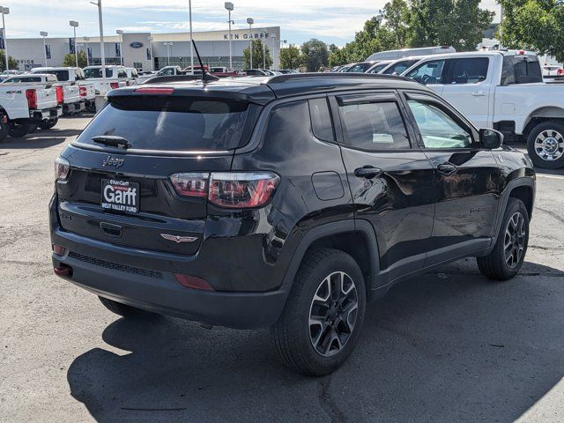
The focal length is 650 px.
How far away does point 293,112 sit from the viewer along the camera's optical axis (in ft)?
12.6

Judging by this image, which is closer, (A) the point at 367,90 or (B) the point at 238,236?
(B) the point at 238,236

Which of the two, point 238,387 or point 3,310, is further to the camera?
point 3,310

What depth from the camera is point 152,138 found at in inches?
149

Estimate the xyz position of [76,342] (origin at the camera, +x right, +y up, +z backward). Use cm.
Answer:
(-144, -91, -451)

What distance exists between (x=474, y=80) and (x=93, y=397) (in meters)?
11.3

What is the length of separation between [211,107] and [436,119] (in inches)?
87.0

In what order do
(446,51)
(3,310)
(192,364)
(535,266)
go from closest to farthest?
1. (192,364)
2. (3,310)
3. (535,266)
4. (446,51)

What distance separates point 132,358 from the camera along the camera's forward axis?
168 inches

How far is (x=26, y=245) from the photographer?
6977 mm

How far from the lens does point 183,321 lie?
4.92m

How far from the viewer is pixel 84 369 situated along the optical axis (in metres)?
4.09

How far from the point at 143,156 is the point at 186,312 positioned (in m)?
0.91

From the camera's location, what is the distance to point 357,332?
417 centimetres

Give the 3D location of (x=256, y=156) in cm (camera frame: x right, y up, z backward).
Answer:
(-14, 30, -351)

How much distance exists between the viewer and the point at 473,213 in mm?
5191

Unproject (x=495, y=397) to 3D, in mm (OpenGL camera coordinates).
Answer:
(1253, -1087, -3791)

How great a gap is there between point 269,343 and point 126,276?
1.29 meters

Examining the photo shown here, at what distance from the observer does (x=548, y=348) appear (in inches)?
176

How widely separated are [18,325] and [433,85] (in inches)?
437

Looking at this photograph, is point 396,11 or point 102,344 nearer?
point 102,344

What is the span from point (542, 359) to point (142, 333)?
277cm

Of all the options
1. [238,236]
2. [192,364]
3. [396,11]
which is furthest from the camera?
[396,11]
